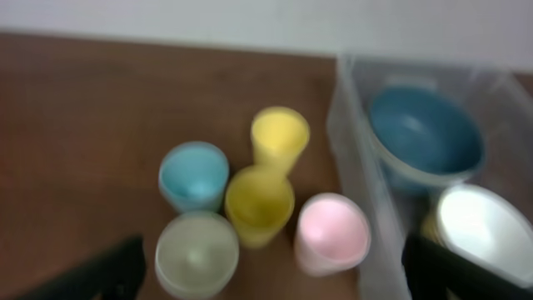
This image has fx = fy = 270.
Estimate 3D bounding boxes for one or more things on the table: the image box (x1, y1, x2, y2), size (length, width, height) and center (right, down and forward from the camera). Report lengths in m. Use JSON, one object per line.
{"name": "pink cup", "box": [295, 193, 371, 277], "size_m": [0.076, 0.074, 0.089], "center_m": [0.068, 0.108, 0.322]}

